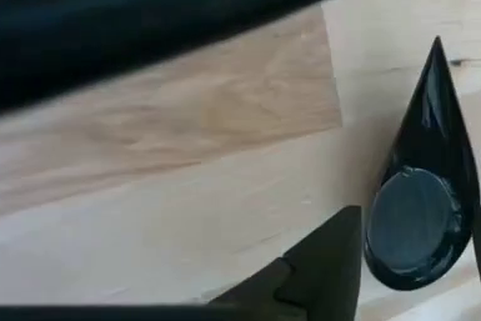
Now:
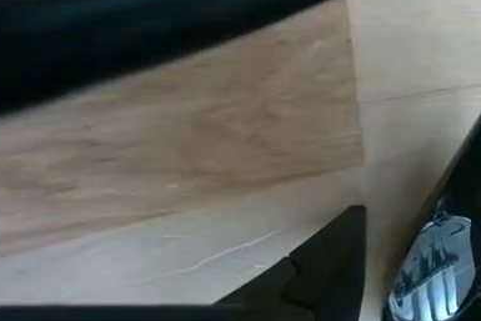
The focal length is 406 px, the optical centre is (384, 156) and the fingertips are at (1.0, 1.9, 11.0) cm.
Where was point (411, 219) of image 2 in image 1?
[381, 169]
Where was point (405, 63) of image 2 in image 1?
[367, 49]
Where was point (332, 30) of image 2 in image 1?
[313, 24]
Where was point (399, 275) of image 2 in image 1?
[374, 207]
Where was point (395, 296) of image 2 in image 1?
[372, 227]
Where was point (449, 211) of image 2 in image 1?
[411, 165]
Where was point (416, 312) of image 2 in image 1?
[394, 247]
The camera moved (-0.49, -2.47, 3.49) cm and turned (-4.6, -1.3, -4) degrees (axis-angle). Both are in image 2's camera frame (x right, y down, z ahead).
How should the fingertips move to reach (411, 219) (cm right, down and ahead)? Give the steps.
Match in image 1: (381, 169)
Lens distortion: small
With the camera's turn undone = (381, 169) rotated by (4.6, 1.3, 4) degrees = (390, 136)
Parallax in y = 136 − 219 = -83 px
Pixels from centre = 136 − 156 = -20 px
Depth = (focal length × move down − pixels from centre × move ahead) / parallax = (406 × (-2.47) − (-20) × 3.49) / (-83) = (-1002.82 − (-69.8)) / (-83) = -933.02 / (-83) = 11.2 cm
Right of the camera = (x − centre x) × depth / focal length = (411 − 384) × 11.2 / 406 = 0.7 cm
Down from the camera = (y − centre y) × depth / focal length = (219 − 156) × 11.2 / 406 = 1.7 cm
Offset = (right, down, depth) − fingertips = (0.7, 1.7, 11.2) − (1.0, 1.9, 11.0) = (-0.3, -0.2, 0.2) cm
Between the fingers? yes
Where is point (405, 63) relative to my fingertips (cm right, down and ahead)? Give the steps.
Match in image 1: (367, 49)
Lens distortion: small
With the camera's turn undone = (367, 49) rotated by (4.6, 1.3, 4) degrees = (385, 13)
Parallax in y = 13 − 63 = -50 px
Pixels from centre = 13 − 156 = -143 px
Depth = (focal length × move down − pixels from centre × move ahead) / parallax = (406 × (-2.47) − (-143) × 3.49) / (-50) = (-1002.82 − (-499.07)) / (-50) = -503.75 / (-50) = 10.1 cm
Right of the camera = (x − centre x) × depth / focal length = (405 − 384) × 10.1 / 406 = 0.5 cm
Down from the camera = (y − centre y) × depth / focal length = (63 − 156) × 10.1 / 406 = -2.3 cm
Offset = (right, down, depth) − fingertips = (0.5, -2.3, 10.1) − (1.0, 1.9, 11.0) = (-0.5, -4.2, -0.9) cm
Between the fingers? no
